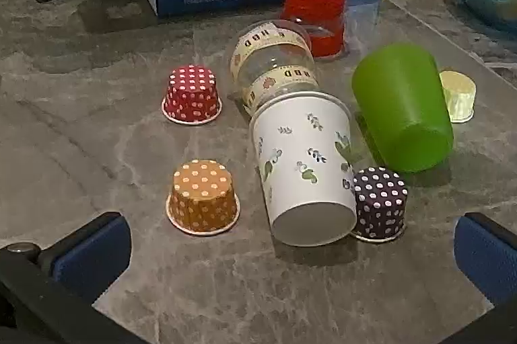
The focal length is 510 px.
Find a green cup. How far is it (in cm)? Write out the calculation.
Pixel: (398, 91)
Edge pixels: (383, 47), (428, 168)
Apparent size = √((428 − 383)² + (168 − 47)²) = 129 px
Actual size ≈ 10.0 cm
Distance from the camera = focal length × actual size ÷ apparent size = 510 × 10.0 ÷ 129 = 39.5 cm
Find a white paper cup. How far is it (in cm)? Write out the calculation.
Pixel: (300, 134)
Edge pixels: (297, 92), (312, 245)
Apparent size = √((312 − 297)² + (245 − 92)²) = 154 px
Actual size ≈ 9.8 cm
Distance from the camera = focal length × actual size ÷ apparent size = 510 × 9.8 ÷ 154 = 32.5 cm
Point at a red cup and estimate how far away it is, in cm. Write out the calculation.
Pixel: (192, 100)
Edge pixels: (191, 64), (191, 124)
Apparent size = 124 − 64 = 60 px
Actual size ≈ 5.0 cm
Distance from the camera = focal length × actual size ÷ apparent size = 510 × 5.0 ÷ 60 = 42.5 cm
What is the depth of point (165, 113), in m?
0.404
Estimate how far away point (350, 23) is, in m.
0.575
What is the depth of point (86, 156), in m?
0.354
